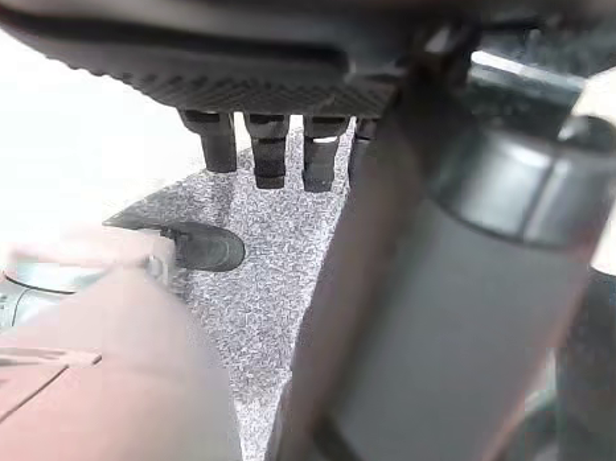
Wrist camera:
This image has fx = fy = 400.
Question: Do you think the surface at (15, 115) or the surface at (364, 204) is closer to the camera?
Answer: surface at (364, 204)

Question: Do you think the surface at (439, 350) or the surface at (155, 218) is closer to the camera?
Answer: surface at (439, 350)

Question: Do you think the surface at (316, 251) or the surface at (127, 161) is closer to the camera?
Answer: surface at (127, 161)

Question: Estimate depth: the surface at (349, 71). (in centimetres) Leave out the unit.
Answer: 6.2

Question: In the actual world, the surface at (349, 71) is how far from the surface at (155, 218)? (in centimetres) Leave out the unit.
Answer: 55.4

